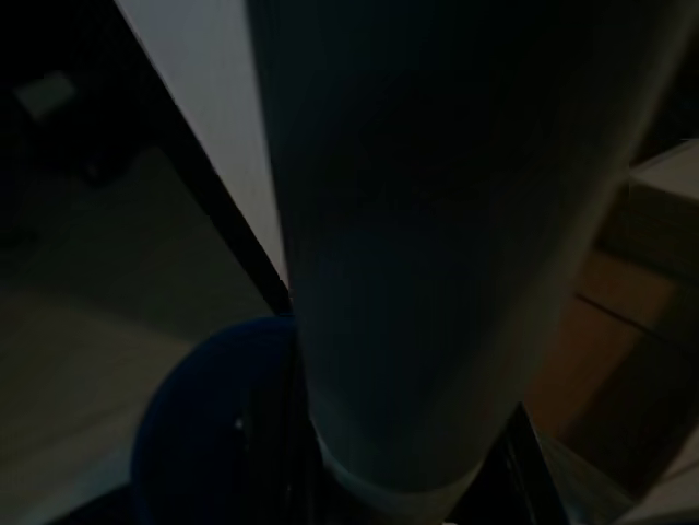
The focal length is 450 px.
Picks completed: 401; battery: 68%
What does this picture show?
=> It is a dim close-up of a large greyish cylinder, with a dark blue rounded object beside its lower end.
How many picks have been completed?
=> 401 picks have been completed.
How far off is the pale cylinder @ (437,242) from whoever took this picture (centimeters)?
=> Roughly 4.2cm from the viewpoint.
Need the closer of the surface at (330,33) and the surface at (155,37) to the camera.
=> The surface at (330,33) is the nearer one.
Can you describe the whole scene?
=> The scene is very dark, and a large, smooth, greyish cylinder fills much of the middle. A dark blue rounded object sits at the lower left, with a pale panel edged in black above it. On the right there is a brownish surface partly in shadow, and a dull, pale surface lies on the left.
At what distance from the camera does the surface at (209,21) appear (centimeters)?
=> It's 31.8cm away.
